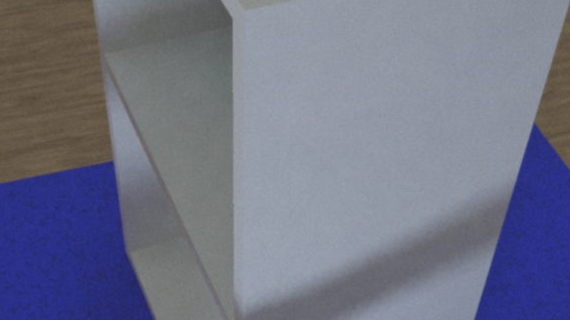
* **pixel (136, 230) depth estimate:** 91.6 centimeters
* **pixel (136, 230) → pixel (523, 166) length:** 44.1 centimeters
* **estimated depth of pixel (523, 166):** 105.9 centimeters
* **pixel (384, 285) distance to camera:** 58.1 centimeters
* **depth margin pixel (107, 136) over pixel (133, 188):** 134.3 centimeters
